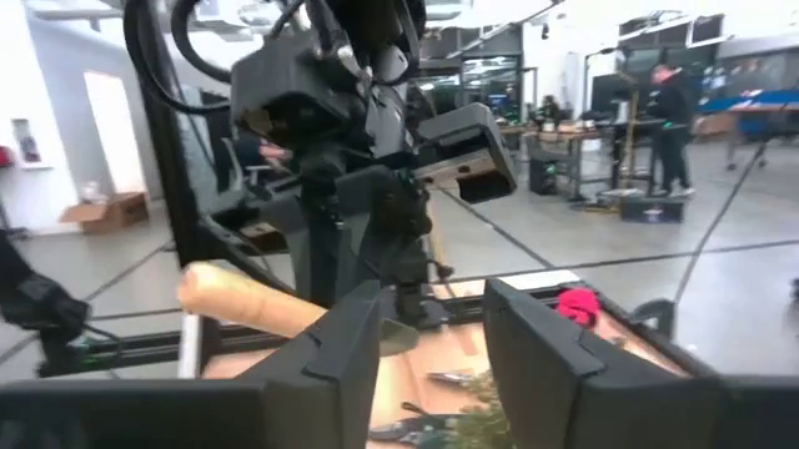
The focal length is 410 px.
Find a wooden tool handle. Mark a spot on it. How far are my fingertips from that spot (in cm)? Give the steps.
Where the fingertips would meet: at (435, 296), depth ≈ 10.9 cm
Wooden tool handle: at (220, 294), depth ≈ 13.8 cm
Forward = object depth − fingertip depth = 13.8 − 10.9 = 2.9 cm
Right of the fingertips ≈ -7.1 cm
Down from the fingertips ≈ 0.5 cm
Total distance = √(forward² + right² + down²) = √(2.9² + (-7.1)² + 0.5²) = 7.7 cm
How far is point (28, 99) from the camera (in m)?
4.63
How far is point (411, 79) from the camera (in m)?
0.28
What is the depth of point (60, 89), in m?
4.83
